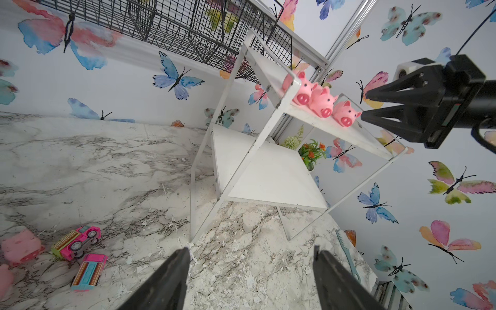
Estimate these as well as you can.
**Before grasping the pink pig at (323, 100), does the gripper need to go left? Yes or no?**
No.

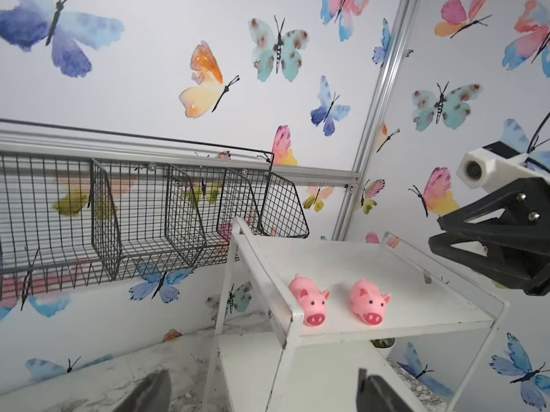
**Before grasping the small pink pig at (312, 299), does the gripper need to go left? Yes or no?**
No.

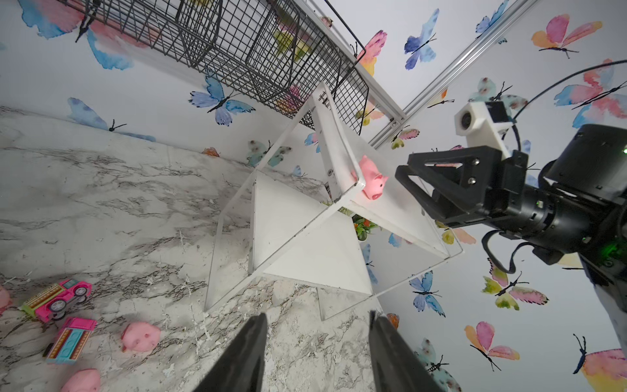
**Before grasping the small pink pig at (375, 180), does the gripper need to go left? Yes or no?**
No.

